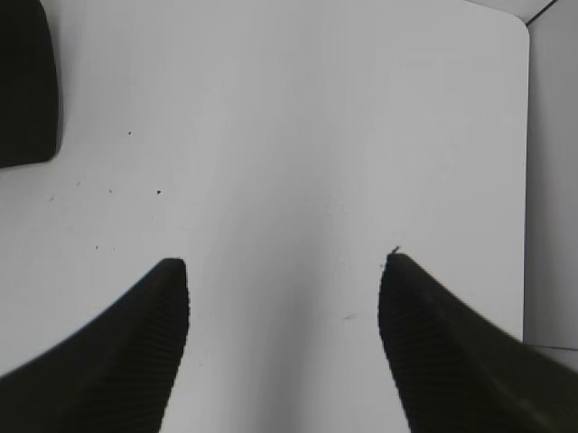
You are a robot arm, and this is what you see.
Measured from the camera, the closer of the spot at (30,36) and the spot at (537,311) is the spot at (30,36).
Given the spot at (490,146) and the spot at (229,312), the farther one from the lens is the spot at (490,146).
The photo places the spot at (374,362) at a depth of 0.411 m.
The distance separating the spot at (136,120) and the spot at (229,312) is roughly 0.202 m.
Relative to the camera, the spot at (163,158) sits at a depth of 0.421 m.
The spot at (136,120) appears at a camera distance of 0.425 m.
